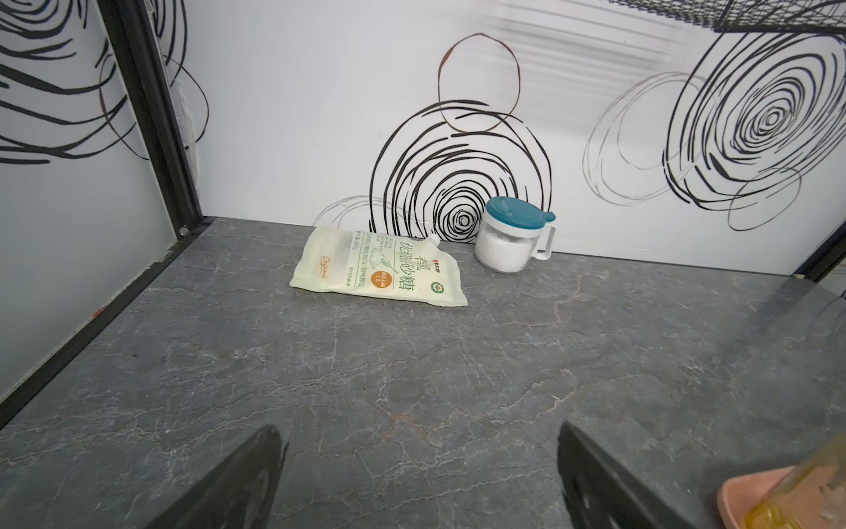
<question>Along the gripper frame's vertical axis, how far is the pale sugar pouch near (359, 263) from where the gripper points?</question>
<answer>You'd move 74mm down.</answer>
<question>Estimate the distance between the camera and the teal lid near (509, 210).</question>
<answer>Maybe 409mm.</answer>
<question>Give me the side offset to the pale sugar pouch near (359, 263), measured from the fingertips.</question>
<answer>About 73mm left.</answer>
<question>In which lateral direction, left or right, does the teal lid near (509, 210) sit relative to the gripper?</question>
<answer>Right!</answer>
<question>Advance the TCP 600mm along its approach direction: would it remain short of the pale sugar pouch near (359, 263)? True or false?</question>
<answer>False.</answer>
